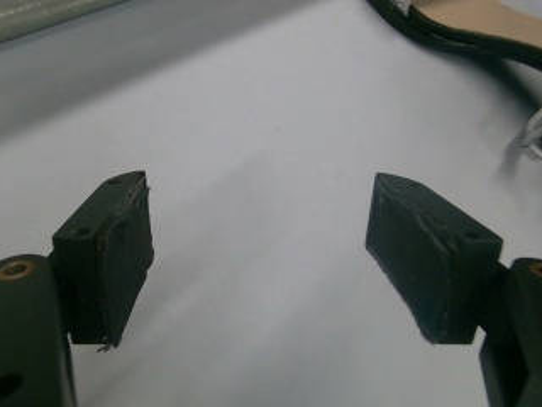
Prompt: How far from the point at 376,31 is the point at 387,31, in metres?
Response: About 0.008 metres.

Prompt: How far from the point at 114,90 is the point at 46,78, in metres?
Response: About 0.029 metres.

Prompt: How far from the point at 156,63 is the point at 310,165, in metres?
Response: About 0.092 metres.

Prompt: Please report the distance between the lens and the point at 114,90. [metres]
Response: About 0.164 metres.

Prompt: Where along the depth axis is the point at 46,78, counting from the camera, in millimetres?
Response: Its depth is about 155 millimetres.

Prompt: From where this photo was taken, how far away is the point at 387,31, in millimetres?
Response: It's roughly 249 millimetres from the lens.

